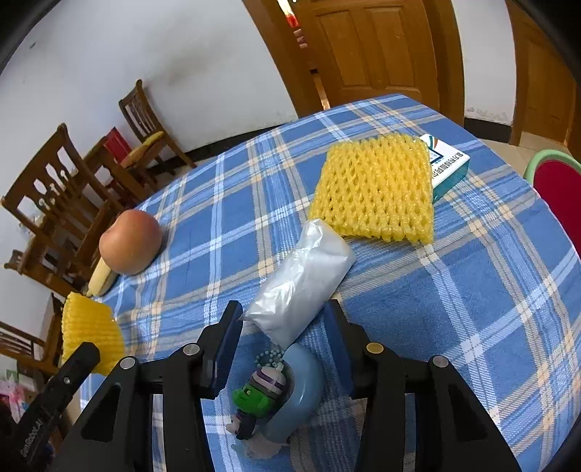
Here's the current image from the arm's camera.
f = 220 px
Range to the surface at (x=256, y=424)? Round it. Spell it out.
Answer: four inches
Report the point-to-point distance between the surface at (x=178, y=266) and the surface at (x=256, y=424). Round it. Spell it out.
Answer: six inches
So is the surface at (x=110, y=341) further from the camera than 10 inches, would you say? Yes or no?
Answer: no
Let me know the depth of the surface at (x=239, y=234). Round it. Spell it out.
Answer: seven inches
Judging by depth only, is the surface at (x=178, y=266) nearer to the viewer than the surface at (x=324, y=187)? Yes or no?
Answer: no
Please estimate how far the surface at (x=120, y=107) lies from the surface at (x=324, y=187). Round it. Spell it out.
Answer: eighty inches
